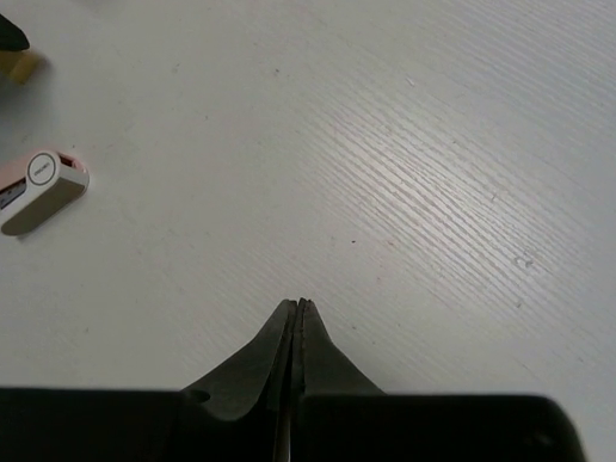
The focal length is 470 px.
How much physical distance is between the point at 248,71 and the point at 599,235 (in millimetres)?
226

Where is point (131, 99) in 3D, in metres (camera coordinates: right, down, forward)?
(-0.118, -0.087, 0.320)

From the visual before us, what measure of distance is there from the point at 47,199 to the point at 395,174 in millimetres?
221

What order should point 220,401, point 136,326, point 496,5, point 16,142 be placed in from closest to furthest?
point 220,401 < point 496,5 < point 136,326 < point 16,142

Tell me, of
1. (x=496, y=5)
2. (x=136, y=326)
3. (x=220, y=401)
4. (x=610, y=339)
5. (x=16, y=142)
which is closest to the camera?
(x=220, y=401)

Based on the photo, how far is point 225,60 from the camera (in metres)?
0.307

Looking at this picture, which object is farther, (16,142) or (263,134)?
(16,142)

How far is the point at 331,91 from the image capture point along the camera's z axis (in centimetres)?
28.8

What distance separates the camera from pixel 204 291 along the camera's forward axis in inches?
11.34

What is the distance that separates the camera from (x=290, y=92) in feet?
0.963

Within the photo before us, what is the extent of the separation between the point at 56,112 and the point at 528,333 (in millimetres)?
335

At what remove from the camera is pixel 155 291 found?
29.6 cm

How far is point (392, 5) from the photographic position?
0.940 ft

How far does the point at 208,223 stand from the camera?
0.294 m

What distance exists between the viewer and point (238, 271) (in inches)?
11.22

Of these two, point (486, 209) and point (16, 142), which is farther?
point (16, 142)

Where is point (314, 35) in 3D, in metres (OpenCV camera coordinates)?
(0.004, -0.121, 0.295)

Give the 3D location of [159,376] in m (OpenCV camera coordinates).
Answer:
(-0.093, 0.091, 0.287)

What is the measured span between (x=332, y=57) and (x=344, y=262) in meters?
0.125

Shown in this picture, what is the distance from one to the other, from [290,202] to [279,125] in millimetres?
49

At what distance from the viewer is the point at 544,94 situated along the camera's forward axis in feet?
0.849
